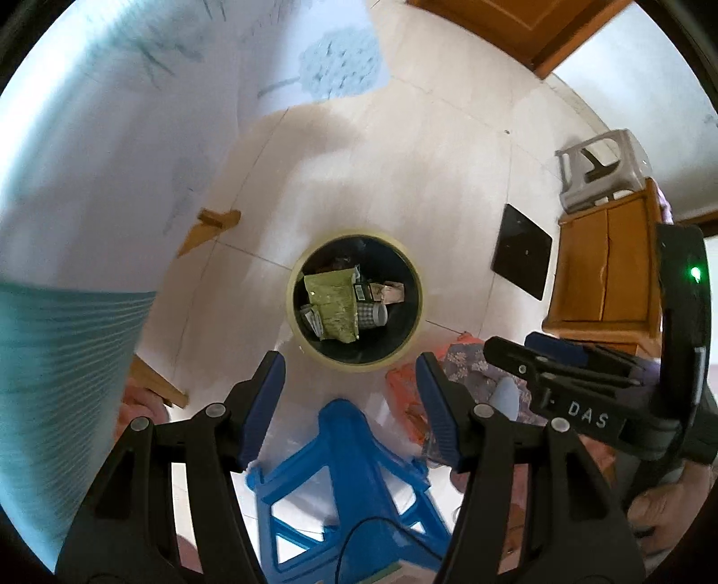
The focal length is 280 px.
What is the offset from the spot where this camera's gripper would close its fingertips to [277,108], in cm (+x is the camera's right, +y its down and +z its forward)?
(-6.8, -19.6, 7.9)

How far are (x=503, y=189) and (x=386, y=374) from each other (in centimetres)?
76.0

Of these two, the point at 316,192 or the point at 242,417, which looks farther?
the point at 316,192

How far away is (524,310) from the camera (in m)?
0.828

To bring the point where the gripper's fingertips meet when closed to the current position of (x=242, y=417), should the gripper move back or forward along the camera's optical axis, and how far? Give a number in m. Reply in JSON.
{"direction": "back", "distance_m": 0.053}

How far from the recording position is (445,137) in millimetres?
834

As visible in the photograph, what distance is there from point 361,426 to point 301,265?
0.410 m

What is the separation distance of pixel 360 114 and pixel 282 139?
270mm

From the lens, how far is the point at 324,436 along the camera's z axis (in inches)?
22.02

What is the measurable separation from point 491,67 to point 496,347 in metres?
1.532

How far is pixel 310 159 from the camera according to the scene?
28.88 inches

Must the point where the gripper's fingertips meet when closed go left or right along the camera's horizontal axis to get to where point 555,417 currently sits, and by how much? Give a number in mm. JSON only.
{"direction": "right", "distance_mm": 96}

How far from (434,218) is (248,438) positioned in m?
0.808

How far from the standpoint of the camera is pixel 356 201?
2.453 feet

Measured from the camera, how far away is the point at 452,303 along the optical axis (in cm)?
77.5

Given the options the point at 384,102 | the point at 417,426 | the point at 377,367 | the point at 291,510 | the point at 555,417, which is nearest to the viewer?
the point at 555,417

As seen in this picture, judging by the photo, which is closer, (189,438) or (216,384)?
(189,438)

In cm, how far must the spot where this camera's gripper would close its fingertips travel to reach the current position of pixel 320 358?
32.7

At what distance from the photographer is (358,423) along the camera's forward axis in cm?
60.4

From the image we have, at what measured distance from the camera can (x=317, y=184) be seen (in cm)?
73.1

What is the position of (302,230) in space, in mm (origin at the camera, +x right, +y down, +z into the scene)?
(-133, -142, 713)

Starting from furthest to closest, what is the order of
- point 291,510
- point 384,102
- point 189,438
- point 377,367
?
1. point 384,102
2. point 291,510
3. point 377,367
4. point 189,438

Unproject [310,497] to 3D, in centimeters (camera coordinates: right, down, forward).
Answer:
(-12.7, 64.2, 64.8)

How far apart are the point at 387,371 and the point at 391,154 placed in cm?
64.1

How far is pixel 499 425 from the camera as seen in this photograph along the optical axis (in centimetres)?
6.8

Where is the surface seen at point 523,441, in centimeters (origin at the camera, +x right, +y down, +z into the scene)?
(5.4, 4.9, 6.4)

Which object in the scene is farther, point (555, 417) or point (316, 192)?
point (316, 192)
